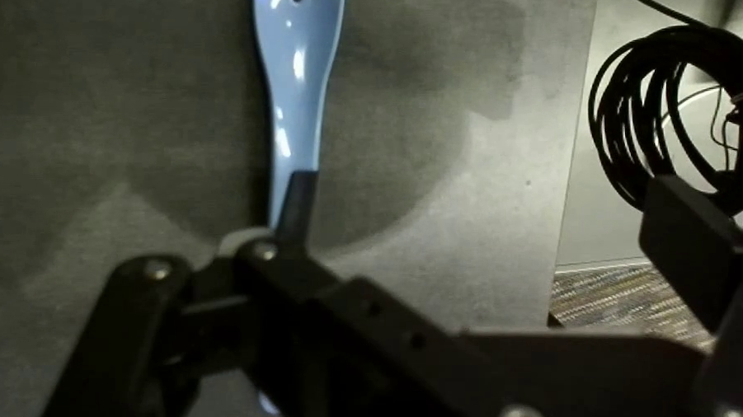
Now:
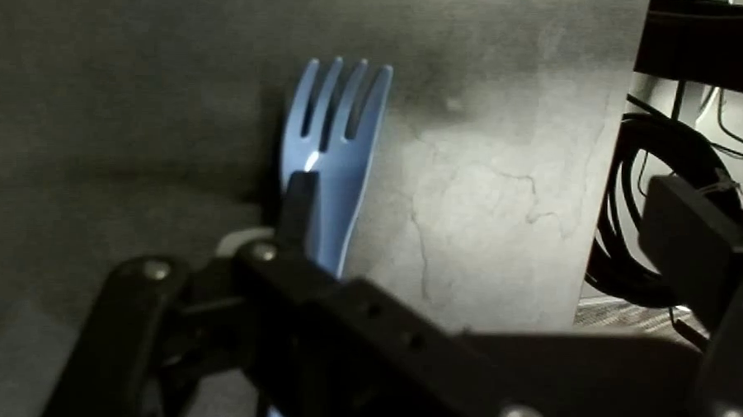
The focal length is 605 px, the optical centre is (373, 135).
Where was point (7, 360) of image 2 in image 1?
[13, 193]
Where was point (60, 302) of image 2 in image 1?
[55, 140]
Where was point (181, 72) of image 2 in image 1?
out of view
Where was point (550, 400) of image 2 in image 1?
on the gripper
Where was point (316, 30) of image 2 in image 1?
out of view
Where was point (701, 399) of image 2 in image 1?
on the gripper
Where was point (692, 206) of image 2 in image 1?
on the gripper
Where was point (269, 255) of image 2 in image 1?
on the gripper
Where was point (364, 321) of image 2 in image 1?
on the gripper
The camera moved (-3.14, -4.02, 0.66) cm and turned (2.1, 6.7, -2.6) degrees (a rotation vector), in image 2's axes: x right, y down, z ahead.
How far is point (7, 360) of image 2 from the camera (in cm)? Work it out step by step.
Match in image 1: (13, 193)
Lens distortion: small
Corrected for the turn = (13, 193) rotated by (-2.1, -6.7, 2.6) degrees = (-95, 202)
Shift in y = 202 - 360 = -158 px
Pixels from centre = 202 - 135 = 67 px
Depth = (focal length * move down - pixels from centre * move ahead) / shift = (605 * (-4.02) - 67 * 0.66) / (-158) = (-2432.1 - 44.22) / (-158) = -2476.32 / (-158) = 15.7 cm
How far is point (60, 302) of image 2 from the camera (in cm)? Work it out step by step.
Match in image 1: (55, 140)
Lens distortion: small
Corrected for the turn = (55, 140) rotated by (-2.1, -6.7, 2.6) degrees = (-42, 146)
Shift in y = 146 - 302 = -156 px
Pixels from centre = 146 - 135 = 11 px
Depth = (focal length * move down - pixels from centre * move ahead) / shift = (605 * (-4.02) - 11 * 0.66) / (-156) = (-2432.1 - 7.26) / (-156) = -2439.36 / (-156) = 15.6 cm
